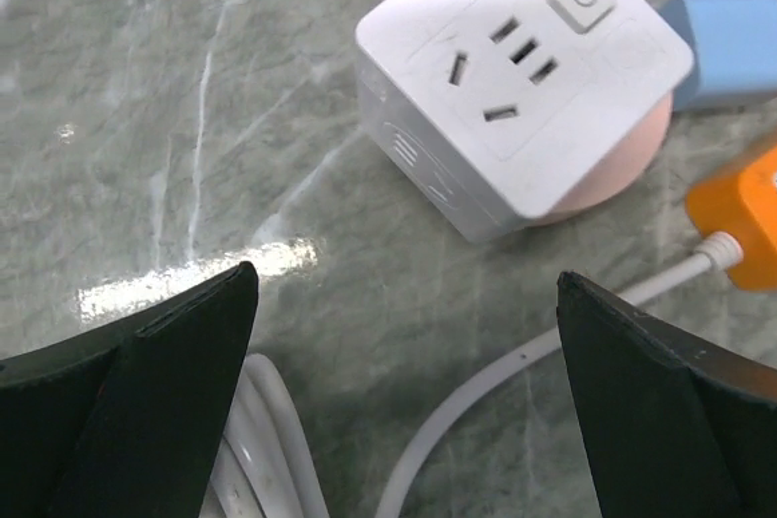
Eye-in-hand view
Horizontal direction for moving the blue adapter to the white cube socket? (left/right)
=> left
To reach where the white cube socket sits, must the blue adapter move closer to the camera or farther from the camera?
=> closer
